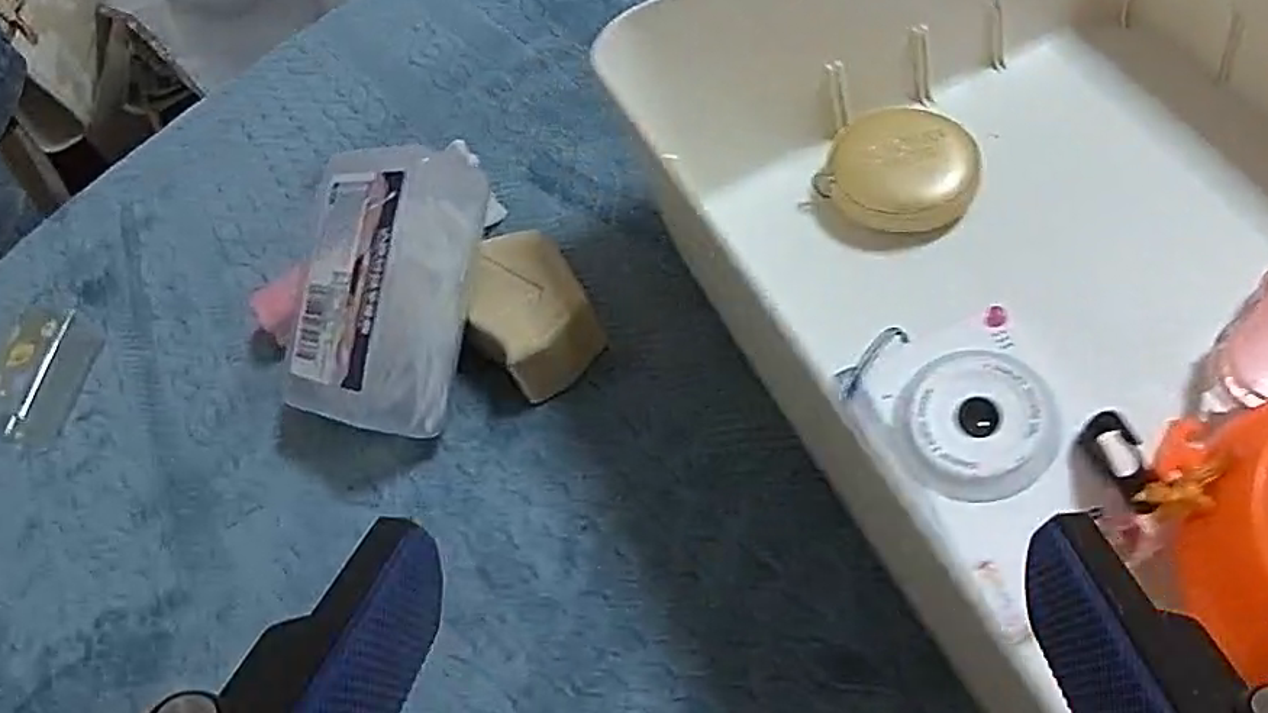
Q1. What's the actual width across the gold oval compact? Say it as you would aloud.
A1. Two inches.

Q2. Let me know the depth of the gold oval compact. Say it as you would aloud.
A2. Twelve inches.

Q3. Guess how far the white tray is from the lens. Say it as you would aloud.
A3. Thirteen inches.

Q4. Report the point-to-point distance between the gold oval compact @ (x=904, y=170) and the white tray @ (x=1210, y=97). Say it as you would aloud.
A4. Six inches.

